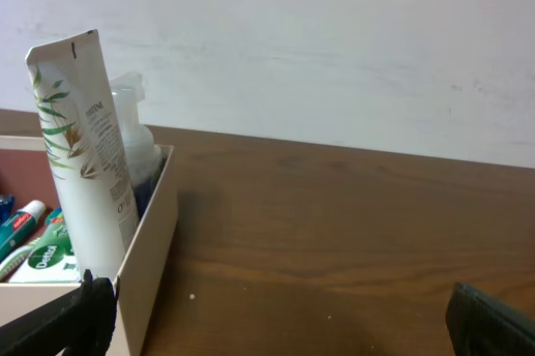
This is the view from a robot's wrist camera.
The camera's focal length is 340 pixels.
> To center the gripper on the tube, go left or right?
Left
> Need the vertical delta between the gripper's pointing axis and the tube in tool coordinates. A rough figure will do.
9 mm up
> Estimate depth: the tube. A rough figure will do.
185 mm
